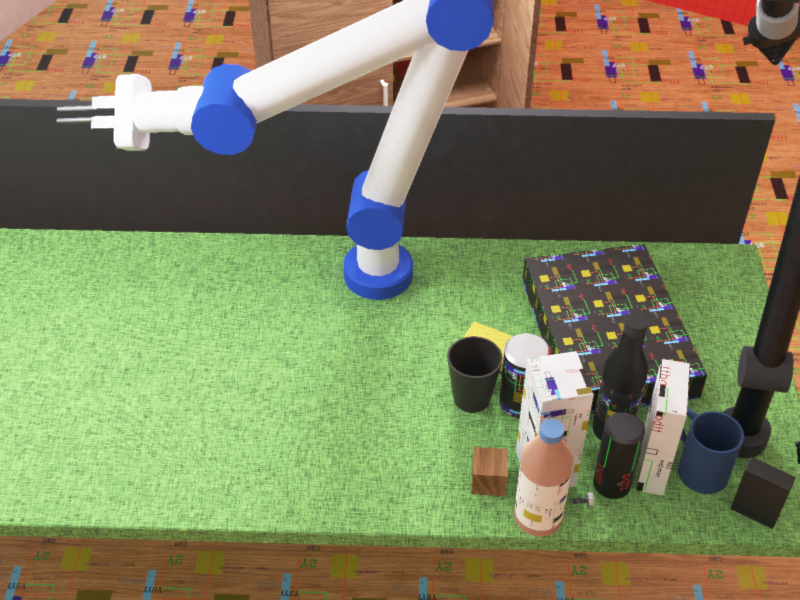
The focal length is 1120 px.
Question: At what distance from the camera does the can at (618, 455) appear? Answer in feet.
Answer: The can at (618, 455) sits about 4.8 feet away.

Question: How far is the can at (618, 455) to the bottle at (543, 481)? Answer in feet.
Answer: It's about 0.4 feet.

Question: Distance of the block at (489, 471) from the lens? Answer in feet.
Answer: Depth: 5.0 feet.

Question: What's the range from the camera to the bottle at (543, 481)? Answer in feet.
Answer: That's 4.7 feet.

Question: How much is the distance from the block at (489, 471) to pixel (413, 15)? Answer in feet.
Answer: Close to 2.0 feet.

